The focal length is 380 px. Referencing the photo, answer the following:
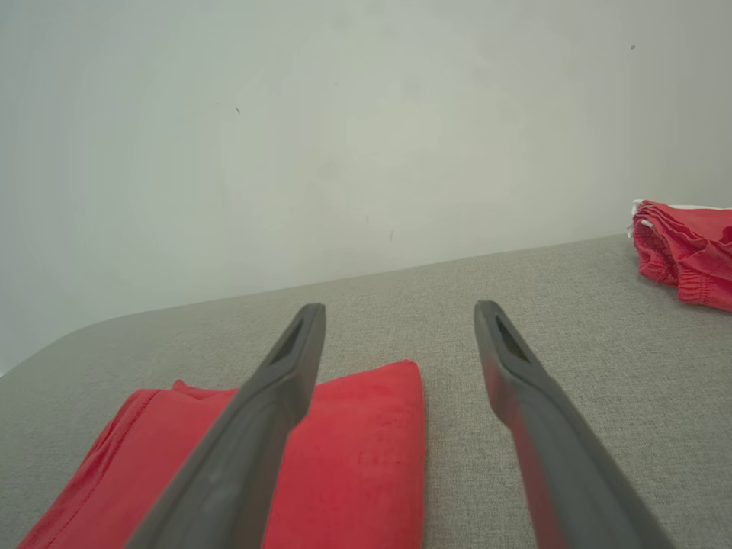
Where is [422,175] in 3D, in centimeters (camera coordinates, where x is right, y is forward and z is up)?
(8.9, 59.9, 15.6)

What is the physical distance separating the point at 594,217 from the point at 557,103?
180 millimetres

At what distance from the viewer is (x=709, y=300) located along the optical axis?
243 mm

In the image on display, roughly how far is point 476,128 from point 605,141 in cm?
18.7

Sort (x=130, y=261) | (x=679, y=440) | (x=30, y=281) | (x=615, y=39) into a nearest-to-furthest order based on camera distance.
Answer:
(x=679, y=440), (x=615, y=39), (x=130, y=261), (x=30, y=281)

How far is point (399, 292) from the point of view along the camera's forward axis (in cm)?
41.6

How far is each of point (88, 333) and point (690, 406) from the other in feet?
2.443

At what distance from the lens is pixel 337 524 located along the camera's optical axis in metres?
0.181

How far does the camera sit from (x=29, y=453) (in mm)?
335

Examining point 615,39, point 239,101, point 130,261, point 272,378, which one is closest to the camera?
point 272,378

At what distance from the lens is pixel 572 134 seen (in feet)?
1.724

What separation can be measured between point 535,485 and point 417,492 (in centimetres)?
14.3

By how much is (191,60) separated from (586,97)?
58.2 cm

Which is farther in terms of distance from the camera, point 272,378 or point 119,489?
point 119,489

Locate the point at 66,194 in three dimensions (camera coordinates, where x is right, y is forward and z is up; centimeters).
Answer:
(-55.7, 77.0, 14.7)

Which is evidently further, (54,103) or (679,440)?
(54,103)

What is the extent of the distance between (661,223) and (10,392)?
718 mm

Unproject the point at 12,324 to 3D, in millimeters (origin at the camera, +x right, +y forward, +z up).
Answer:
(-846, 969, -122)

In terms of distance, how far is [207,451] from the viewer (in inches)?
2.62

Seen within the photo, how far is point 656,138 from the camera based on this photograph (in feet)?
1.636

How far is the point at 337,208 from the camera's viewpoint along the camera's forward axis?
0.653m

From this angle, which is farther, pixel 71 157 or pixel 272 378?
pixel 71 157

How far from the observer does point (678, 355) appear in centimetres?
22.2
